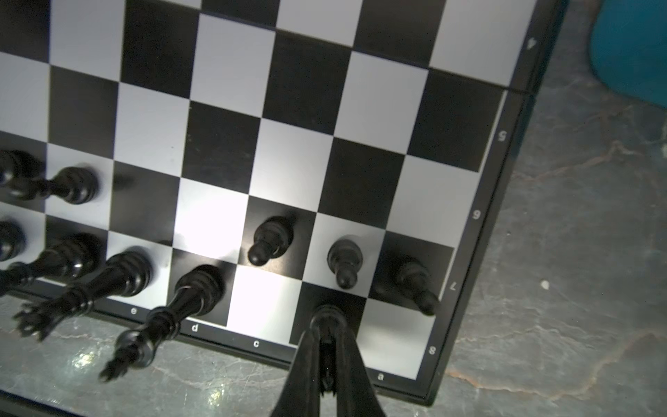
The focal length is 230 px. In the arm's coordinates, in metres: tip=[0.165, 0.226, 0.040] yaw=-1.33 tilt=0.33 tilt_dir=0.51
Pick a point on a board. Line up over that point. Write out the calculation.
Board: at (344, 116)
Spot straight below the gripper: (325, 323)
Gap right in the image ~ 0.006 m
Gap up in the image ~ 0.084 m
Image right, in the arm's axes = (cos(yaw), sin(yaw)) = (cos(-1.33), sin(-1.33)) = (0.238, -0.971)
Image up, in the arm's axes = (-sin(yaw), cos(yaw)) = (0.971, 0.238)
Move = gap right * image right + gap up * image up = 0.006 * (0.238, -0.971) + 0.084 * (0.971, 0.238) = (0.083, 0.014) m
Target = tip + move = (0.165, 0.226) + (0.083, 0.014) = (0.248, 0.240) m
Length of the move = sqrt(0.083**2 + 0.014**2) = 0.084 m
Already lined up (within 0.02 m)? 0.084 >= 0.02, so no
